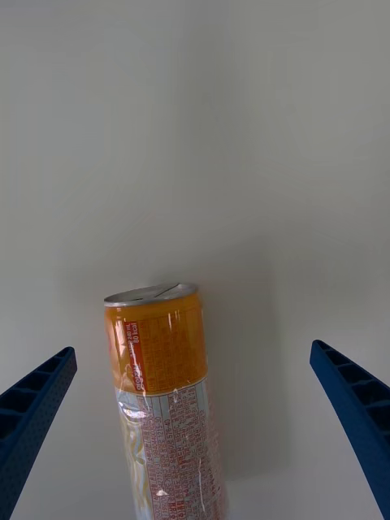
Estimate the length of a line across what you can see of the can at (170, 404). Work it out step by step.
Physical size ≈ 4.7 cm
Edges: (120, 411), (211, 399)
Size in the image = sqrt((211 - 120)^2 + (411 - 399)^2) = 92 px
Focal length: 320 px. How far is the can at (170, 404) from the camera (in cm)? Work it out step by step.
Depth = focal length * physical size / size in the image = 320 * 4.7 / 92 = 16.3 cm
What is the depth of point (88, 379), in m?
0.21
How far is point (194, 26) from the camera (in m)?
0.18
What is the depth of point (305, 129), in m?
0.18
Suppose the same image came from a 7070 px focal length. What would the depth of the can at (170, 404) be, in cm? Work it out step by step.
Depth = focal length * physical size / size in the image = 7070 * 4.7 / 92 = 361.2 cm
